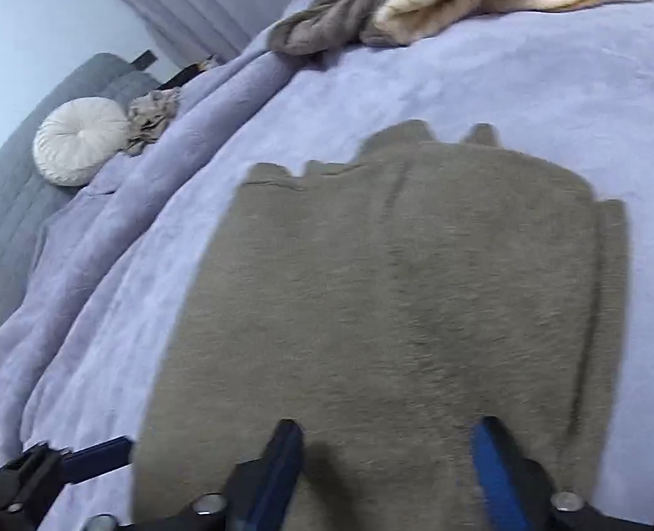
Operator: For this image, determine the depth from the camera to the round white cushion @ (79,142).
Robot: Close to 1085 mm.
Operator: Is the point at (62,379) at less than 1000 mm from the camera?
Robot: Yes.
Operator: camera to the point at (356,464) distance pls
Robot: Maybe 118 mm.
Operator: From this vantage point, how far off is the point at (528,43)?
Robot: Close to 219 mm.
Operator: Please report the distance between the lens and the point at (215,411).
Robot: Roughly 159 mm.
